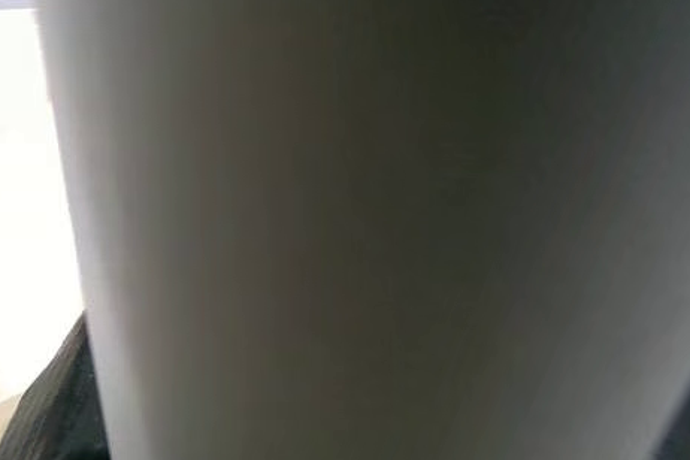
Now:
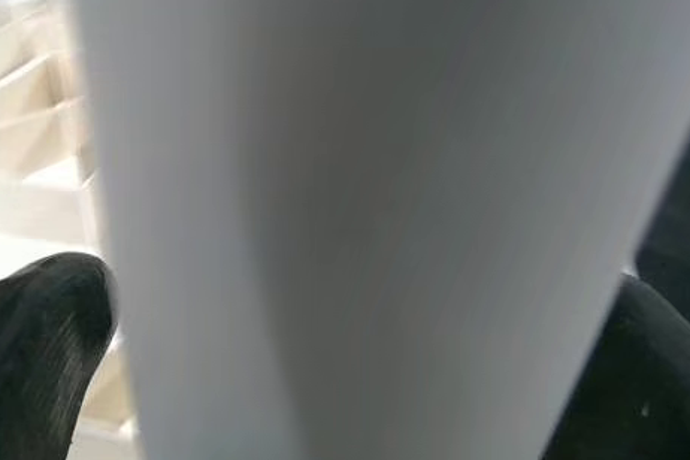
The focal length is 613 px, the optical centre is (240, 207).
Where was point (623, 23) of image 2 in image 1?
out of view
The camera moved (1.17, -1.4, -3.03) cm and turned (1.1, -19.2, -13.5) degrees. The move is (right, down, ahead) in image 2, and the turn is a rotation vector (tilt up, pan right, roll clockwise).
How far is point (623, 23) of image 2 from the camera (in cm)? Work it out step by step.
Match in image 1: out of view, so can't triangulate
Depth by eye: about 4.3 cm
